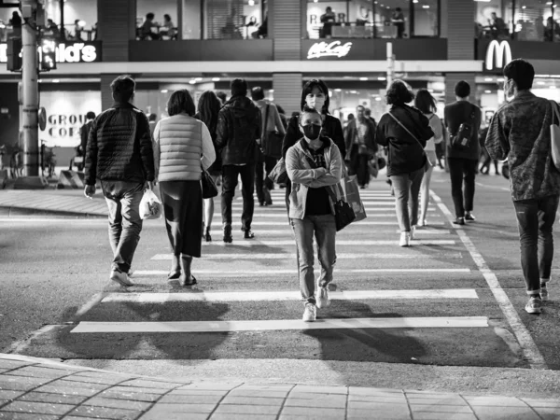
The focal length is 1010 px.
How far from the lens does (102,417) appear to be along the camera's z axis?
184 inches

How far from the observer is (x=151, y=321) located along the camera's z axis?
814 centimetres

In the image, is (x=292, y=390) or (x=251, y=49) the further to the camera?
(x=251, y=49)

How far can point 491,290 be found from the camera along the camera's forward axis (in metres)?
9.26

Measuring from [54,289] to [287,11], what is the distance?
3205cm

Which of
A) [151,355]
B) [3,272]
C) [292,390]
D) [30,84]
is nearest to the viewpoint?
[292,390]

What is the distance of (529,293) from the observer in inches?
319

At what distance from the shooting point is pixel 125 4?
4053 centimetres

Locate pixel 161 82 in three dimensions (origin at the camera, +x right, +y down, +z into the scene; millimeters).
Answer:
(-4863, -5206, 41250)

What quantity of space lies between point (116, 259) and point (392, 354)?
12.0 feet

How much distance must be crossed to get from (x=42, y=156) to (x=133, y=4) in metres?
10.9

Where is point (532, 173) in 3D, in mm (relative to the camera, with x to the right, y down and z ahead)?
(1998, -292, 7988)

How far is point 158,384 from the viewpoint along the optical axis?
5422 millimetres

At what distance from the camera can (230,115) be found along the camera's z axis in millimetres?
12977

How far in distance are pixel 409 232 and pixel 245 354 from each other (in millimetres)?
5923

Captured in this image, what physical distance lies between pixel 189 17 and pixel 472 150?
28490 mm

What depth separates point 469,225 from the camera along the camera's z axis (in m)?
14.9

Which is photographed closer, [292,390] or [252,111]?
[292,390]

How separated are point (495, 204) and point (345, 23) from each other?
2335 cm

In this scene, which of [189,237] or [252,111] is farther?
[252,111]

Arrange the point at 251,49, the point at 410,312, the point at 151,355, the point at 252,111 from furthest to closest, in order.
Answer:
the point at 251,49 > the point at 252,111 > the point at 410,312 > the point at 151,355

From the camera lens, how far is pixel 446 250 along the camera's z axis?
12.1 meters

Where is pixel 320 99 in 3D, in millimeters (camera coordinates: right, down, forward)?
(341, -930, 8484)
